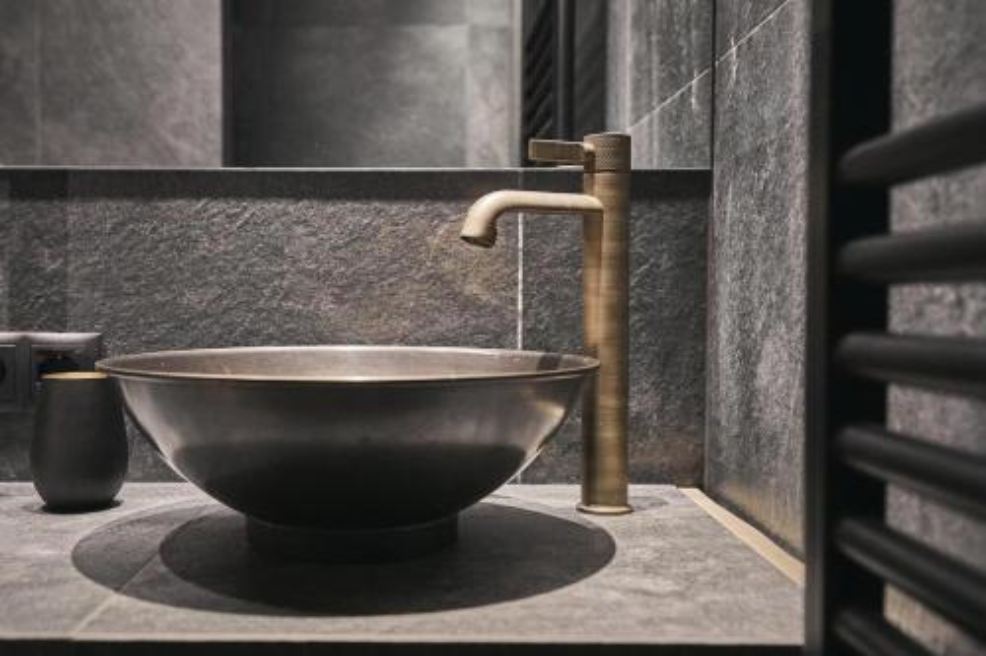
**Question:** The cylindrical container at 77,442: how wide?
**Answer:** Around 0.080 metres

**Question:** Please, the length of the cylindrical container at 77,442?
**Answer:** Around 0.119 metres

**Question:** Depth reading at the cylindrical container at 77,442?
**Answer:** Around 1.217 metres

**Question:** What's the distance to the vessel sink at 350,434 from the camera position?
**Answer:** Around 0.955 metres

